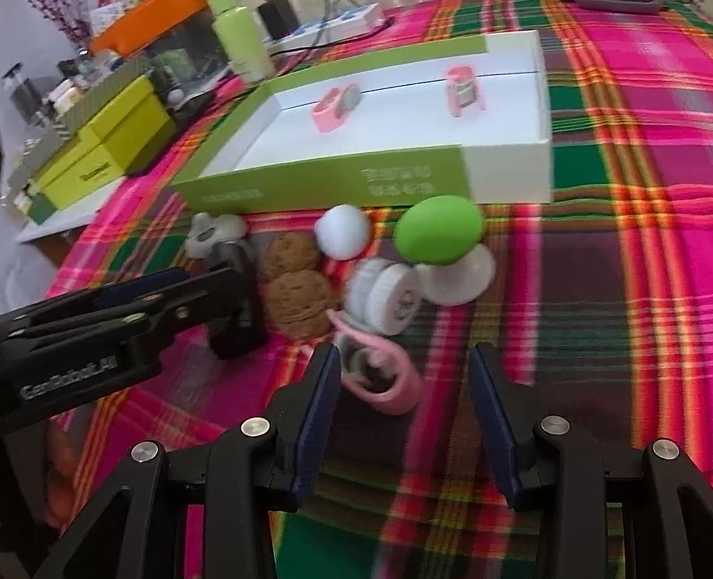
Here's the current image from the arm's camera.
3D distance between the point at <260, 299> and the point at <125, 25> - 66 cm
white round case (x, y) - <385, 297>
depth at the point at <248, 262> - 20 cm
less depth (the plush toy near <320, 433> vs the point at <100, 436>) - not in the image
